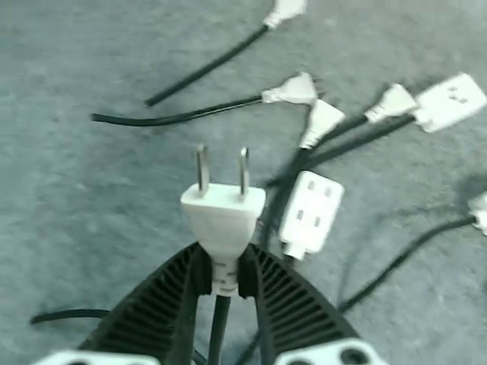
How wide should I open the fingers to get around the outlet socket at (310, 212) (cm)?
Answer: 3.2 cm
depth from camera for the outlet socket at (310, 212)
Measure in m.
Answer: 0.225 m
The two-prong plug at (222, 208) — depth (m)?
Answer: 0.100 m
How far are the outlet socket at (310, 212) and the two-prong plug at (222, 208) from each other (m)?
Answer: 0.134 m
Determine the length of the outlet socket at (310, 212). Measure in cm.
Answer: 5.7 cm
